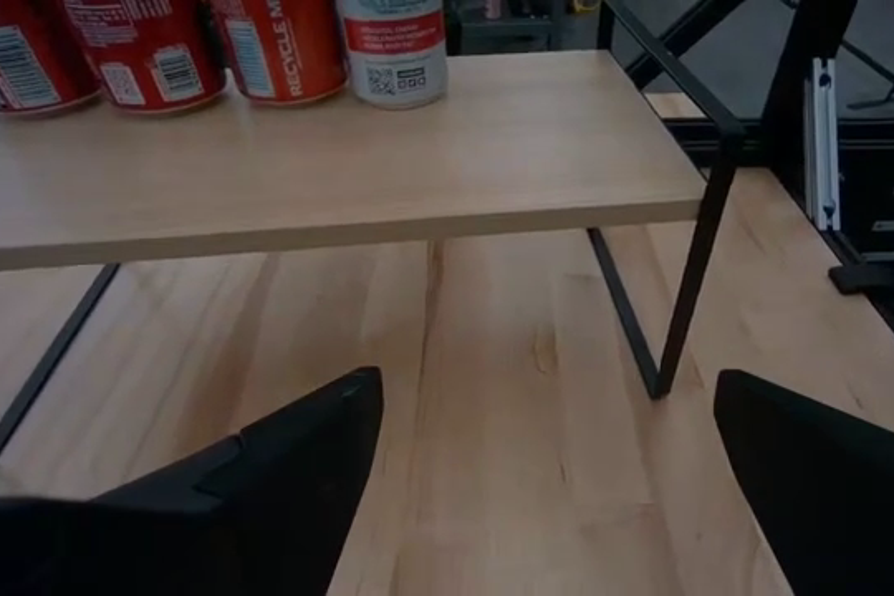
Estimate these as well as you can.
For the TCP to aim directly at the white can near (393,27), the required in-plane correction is 2.8 inches left and 3.8 inches up.
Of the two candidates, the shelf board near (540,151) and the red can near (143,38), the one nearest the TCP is the shelf board.
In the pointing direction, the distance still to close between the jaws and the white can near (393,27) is 8.5 inches.
